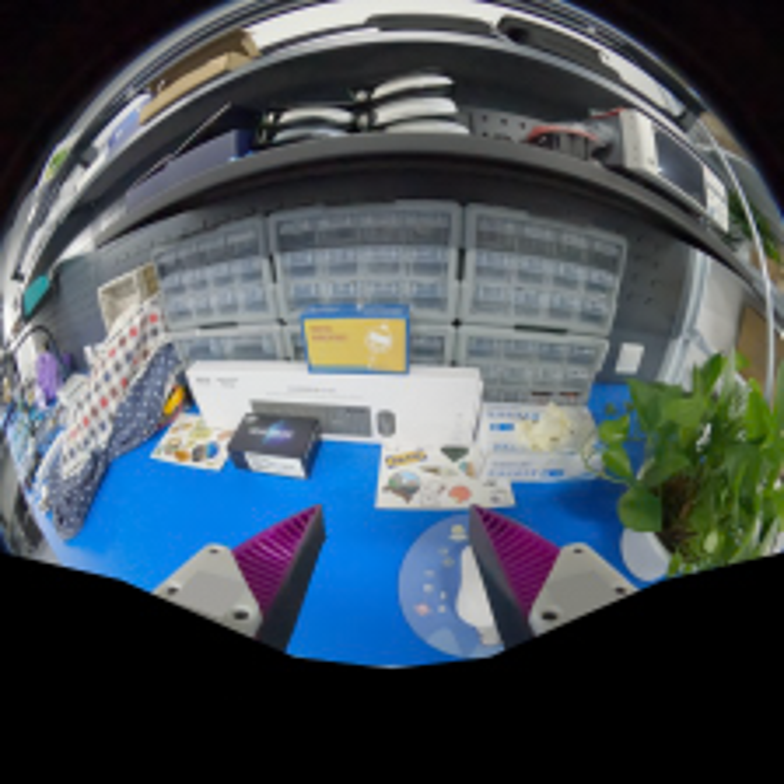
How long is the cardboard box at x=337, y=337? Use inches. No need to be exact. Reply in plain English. The estimate for the length of the cardboard box at x=337, y=337 is 6 inches.
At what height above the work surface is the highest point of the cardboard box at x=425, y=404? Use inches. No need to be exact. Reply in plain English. Measured up from the work surface, the highest point of the cardboard box at x=425, y=404 is at 5 inches.
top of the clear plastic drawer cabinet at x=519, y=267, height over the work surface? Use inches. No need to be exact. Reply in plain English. The top of the clear plastic drawer cabinet at x=519, y=267 is 14 inches above the work surface.
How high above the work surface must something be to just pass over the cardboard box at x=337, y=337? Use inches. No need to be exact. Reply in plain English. Measured up from the work surface, the highest point of the cardboard box at x=337, y=337 is at 9 inches.
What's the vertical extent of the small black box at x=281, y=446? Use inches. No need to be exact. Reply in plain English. The small black box at x=281, y=446 rises 2 inches from the work surface.
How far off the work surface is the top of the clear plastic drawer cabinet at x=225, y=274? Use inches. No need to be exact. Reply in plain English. Measured up from the work surface, the highest point of the clear plastic drawer cabinet at x=225, y=274 is at 14 inches.
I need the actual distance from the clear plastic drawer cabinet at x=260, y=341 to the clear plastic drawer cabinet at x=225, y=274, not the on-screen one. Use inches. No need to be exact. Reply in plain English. The estimated distance from the clear plastic drawer cabinet at x=225, y=274 to the clear plastic drawer cabinet at x=260, y=341 is 5 inches.
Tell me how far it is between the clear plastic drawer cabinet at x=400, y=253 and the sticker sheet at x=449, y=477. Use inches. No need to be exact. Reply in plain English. The 3D distance between the clear plastic drawer cabinet at x=400, y=253 and the sticker sheet at x=449, y=477 comes to 14 inches.
